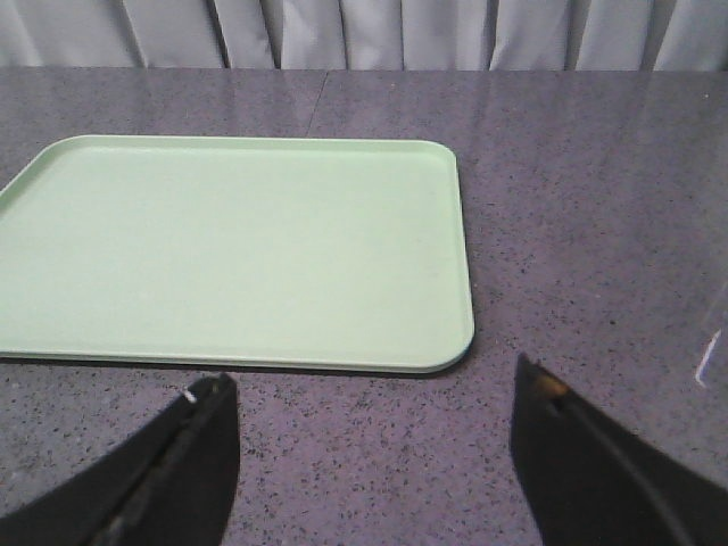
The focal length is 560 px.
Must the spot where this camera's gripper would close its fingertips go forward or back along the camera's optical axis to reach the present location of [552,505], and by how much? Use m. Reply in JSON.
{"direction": "back", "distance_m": 0.021}

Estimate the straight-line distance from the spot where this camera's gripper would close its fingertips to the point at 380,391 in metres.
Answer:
0.20

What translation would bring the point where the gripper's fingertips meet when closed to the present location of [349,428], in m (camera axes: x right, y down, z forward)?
(-0.009, 0.058, 0.183)

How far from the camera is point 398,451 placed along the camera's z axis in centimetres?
28.9

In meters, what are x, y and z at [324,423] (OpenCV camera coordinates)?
(-0.019, 0.088, 0.302)

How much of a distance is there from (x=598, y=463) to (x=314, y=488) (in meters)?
0.22

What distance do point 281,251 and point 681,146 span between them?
0.38m

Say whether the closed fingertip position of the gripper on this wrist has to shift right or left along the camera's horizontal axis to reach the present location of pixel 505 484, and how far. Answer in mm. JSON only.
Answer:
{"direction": "right", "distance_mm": 68}

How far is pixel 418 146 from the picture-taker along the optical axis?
511 millimetres

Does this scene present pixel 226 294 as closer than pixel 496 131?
Yes

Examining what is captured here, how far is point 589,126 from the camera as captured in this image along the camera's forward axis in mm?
552

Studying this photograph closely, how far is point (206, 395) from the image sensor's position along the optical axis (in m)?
0.10

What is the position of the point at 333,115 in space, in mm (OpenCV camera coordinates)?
(-28, -151, 586)

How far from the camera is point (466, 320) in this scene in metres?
0.34

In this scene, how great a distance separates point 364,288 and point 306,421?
106 millimetres

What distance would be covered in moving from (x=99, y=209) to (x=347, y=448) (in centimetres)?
29.7

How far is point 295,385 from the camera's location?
0.32 meters

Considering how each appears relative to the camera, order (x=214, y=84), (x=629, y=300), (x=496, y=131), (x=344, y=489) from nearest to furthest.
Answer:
(x=344, y=489), (x=629, y=300), (x=496, y=131), (x=214, y=84)

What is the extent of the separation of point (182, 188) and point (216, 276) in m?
0.12

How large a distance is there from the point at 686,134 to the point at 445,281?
0.32 m

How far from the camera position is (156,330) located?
0.35 meters

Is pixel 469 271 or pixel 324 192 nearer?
pixel 469 271

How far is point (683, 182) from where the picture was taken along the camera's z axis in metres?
0.47

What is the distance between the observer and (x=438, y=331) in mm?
347

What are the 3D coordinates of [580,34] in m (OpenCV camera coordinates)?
(0.250, -0.255, 0.641)

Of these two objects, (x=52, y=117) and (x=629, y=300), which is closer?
(x=629, y=300)

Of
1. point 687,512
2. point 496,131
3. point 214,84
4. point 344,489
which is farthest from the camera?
point 214,84
